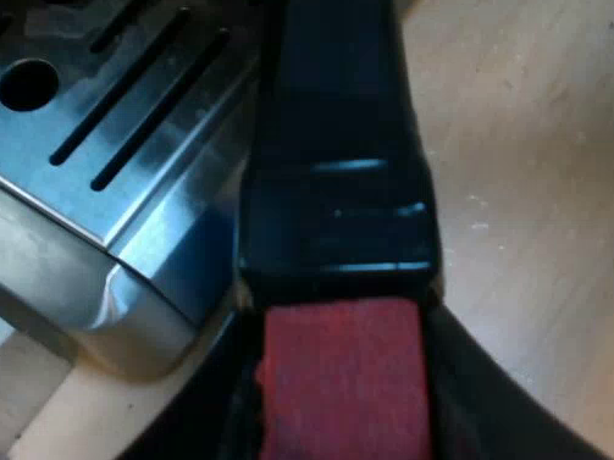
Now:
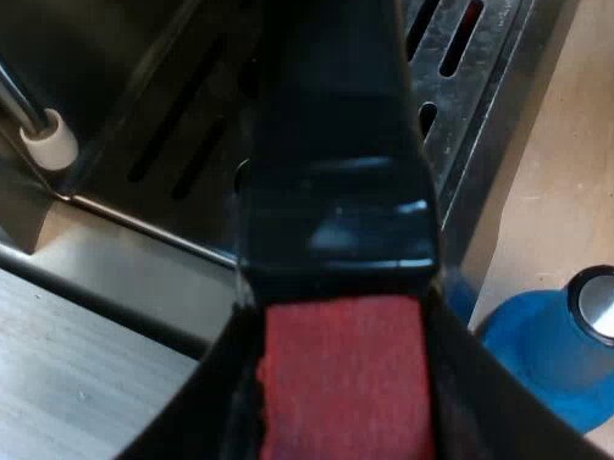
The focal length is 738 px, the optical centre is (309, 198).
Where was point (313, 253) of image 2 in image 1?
moved
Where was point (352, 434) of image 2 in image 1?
moved
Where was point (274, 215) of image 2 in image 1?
moved
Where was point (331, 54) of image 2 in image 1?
moved
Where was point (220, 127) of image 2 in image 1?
[3, 25]
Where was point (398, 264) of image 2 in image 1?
moved
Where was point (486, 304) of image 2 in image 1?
hidden
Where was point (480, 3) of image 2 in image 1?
out of view
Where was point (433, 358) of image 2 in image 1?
on the gripper
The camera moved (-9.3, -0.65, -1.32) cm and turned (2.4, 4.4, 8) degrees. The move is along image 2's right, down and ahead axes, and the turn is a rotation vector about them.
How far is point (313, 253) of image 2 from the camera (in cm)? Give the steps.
Same point in image 1: it moved, so can't triangulate
Depth ≈ 8.9 cm
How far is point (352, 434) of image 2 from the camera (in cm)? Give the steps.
Same point in image 1: it moved, so can't triangulate
Depth ≈ 8.5 cm
